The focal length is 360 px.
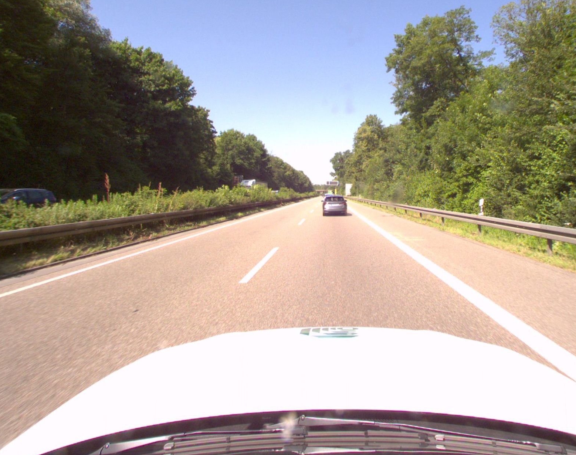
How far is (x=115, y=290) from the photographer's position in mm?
6260

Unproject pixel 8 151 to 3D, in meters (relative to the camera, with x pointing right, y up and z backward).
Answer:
(-20.14, 5.59, -28.00)

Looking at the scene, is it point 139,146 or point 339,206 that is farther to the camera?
point 139,146

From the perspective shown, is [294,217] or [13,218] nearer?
[13,218]

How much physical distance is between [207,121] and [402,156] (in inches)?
1995

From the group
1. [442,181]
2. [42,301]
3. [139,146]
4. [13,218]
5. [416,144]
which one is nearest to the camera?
[42,301]

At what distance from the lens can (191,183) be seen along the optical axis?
64.1 meters

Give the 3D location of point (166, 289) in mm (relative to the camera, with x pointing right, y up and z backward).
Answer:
(-1938, -965, -6225)

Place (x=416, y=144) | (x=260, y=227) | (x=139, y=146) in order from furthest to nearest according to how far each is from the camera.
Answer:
(x=139, y=146) > (x=416, y=144) > (x=260, y=227)

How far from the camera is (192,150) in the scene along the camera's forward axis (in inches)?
2190

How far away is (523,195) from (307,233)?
7.72 m

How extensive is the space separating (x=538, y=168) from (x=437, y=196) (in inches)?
413

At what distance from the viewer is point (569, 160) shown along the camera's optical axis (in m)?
9.71

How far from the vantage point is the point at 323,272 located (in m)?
6.97

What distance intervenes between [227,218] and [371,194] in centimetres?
3679

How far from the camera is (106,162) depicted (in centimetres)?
4086

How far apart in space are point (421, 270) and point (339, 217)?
614 inches

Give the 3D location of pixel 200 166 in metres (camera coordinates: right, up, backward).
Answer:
(-16.37, 11.70, -69.82)

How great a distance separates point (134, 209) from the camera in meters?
13.7

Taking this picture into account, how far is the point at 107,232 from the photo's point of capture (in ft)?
40.1

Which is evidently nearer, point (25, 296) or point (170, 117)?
point (25, 296)

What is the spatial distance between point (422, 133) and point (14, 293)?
37.5 m

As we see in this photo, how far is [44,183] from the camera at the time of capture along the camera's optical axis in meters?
30.3
